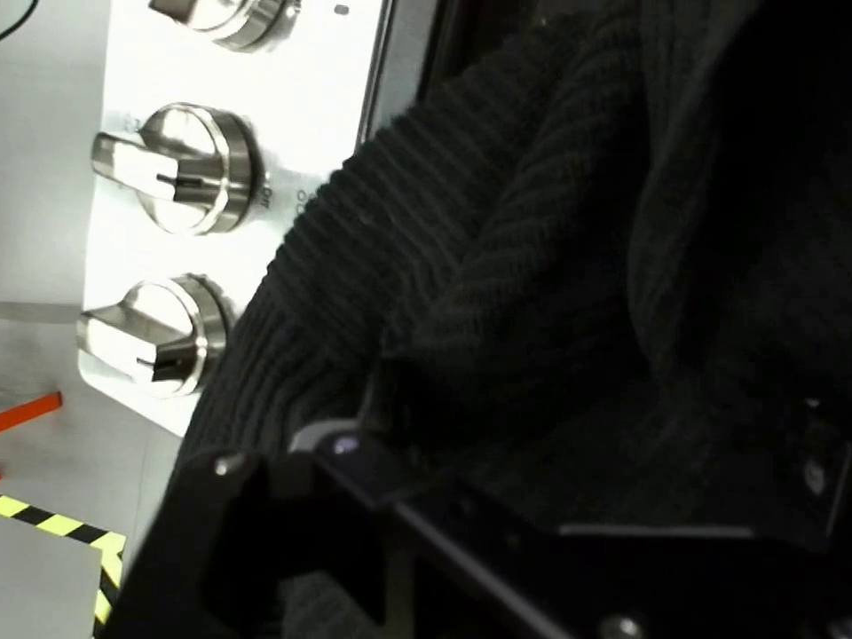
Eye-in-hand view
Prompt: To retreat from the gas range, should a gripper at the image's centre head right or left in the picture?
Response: right

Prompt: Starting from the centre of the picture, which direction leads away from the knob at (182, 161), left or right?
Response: right

